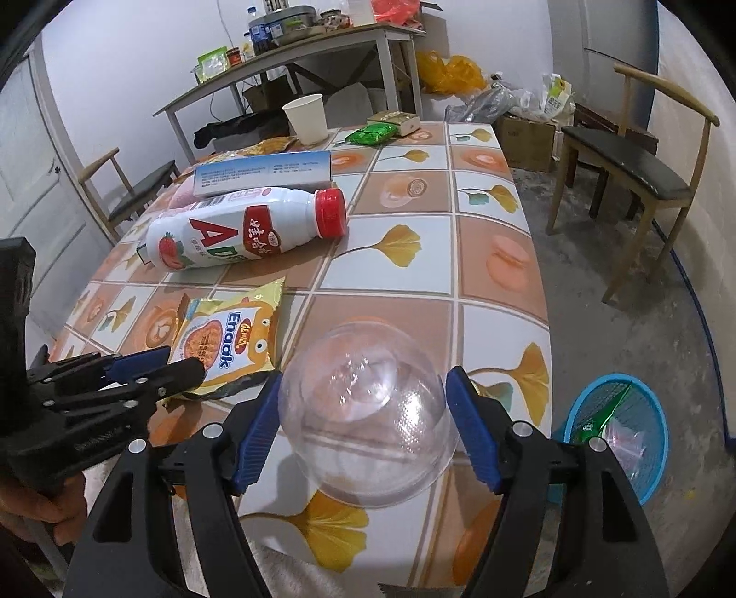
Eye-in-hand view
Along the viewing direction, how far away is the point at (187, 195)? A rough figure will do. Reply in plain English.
It's 11in away.
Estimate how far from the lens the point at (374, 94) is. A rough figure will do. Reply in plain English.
Somewhere near 47in.
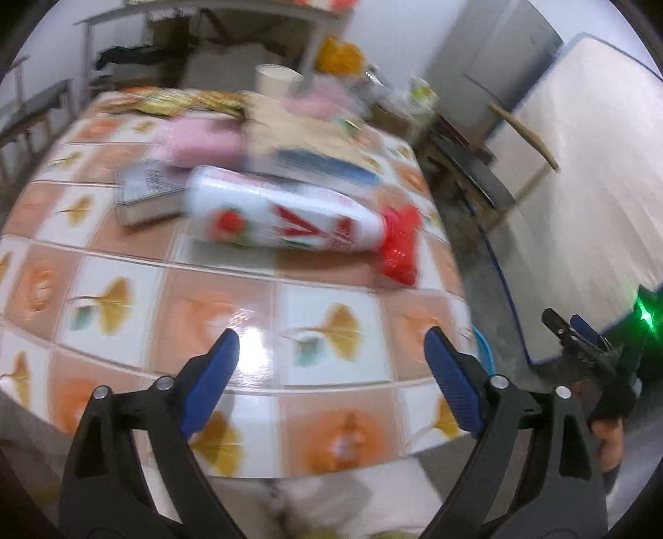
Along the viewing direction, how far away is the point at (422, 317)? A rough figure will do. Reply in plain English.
It's 10in away.
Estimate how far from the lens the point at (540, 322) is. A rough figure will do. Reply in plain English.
Somewhere near 37in.
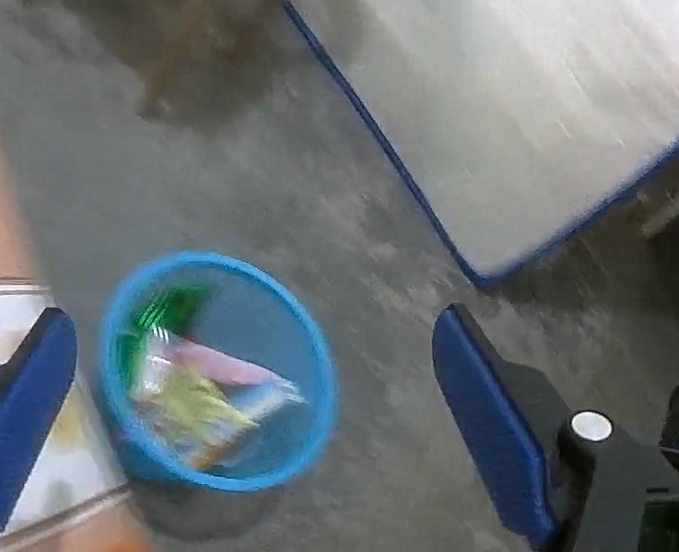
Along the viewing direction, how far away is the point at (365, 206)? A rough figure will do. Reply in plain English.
It's 45in away.
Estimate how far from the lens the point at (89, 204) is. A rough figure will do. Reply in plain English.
Somewhere near 30in.
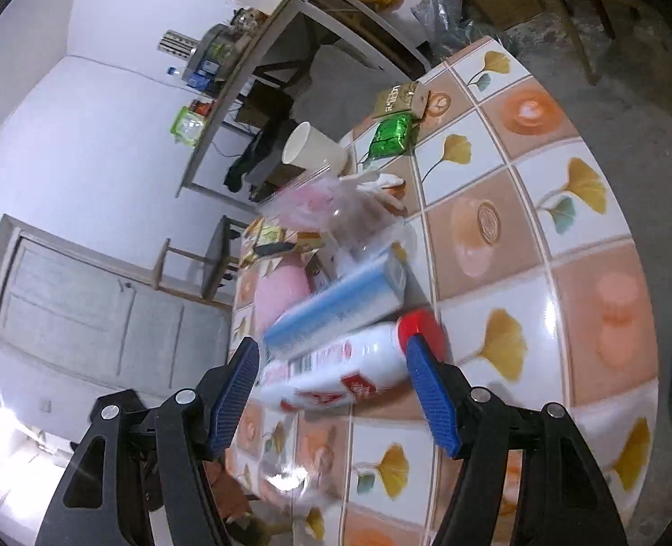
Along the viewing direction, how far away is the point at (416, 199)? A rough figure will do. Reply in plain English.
It's 11in away.
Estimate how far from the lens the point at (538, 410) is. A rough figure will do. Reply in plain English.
Somewhere near 5in.
